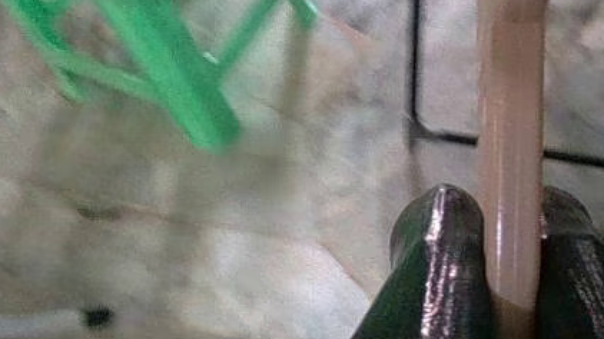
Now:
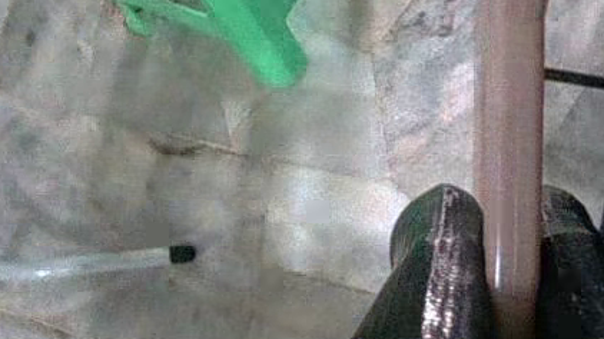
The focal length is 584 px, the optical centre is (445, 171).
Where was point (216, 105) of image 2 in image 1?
[146, 168]
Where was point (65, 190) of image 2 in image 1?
out of view
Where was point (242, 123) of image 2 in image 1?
[171, 186]
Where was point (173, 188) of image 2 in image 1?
[93, 251]
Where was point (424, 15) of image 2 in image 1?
[356, 87]
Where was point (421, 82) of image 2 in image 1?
[351, 148]
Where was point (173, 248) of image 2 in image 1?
[86, 312]
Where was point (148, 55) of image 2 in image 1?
[78, 119]
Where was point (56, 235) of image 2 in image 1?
out of view
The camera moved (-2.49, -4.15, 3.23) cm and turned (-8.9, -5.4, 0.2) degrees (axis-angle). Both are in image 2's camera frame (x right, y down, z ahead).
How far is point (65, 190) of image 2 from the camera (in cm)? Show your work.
In image 1: out of view, so can't triangulate
Depth ~ 84.8 cm
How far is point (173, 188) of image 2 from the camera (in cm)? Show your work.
In image 1: (93, 251)
Lens distortion: small
Corrected for the turn = (93, 251) rotated by (8.9, 5.4, -0.2) degrees = (167, 159)
Shift in y = 159 - 188 = -29 px
Pixels from centre = 159 - 171 = -12 px
Depth = (focal length * move down - pixels from centre * move ahead) / shift = (584 * (-4.15) - (-12) * 3.23) / (-29) = (-2423.6 - (-38.76)) / (-29) = -2384.84 / (-29) = 82.2 cm
